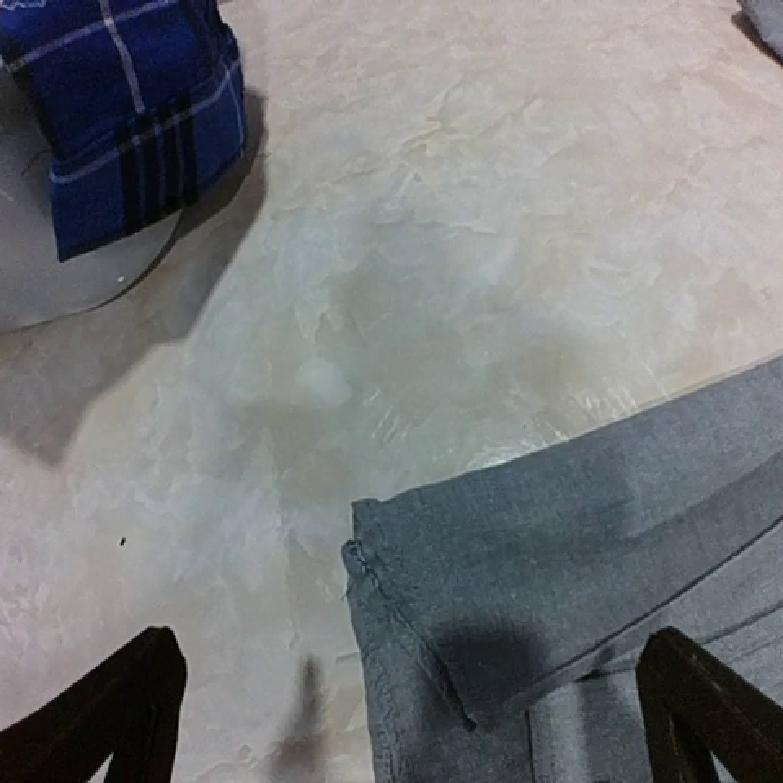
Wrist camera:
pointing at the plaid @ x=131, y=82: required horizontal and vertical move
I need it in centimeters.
9.6 to the left, then 11.5 up
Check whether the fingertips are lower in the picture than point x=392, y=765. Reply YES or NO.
NO
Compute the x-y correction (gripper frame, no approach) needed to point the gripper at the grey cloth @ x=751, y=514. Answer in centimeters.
12.4 to the right, then 2.9 down
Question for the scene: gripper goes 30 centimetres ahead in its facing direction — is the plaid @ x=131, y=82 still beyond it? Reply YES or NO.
NO
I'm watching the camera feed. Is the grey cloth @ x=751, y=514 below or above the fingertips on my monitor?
above
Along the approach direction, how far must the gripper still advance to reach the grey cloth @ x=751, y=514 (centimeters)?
7.5
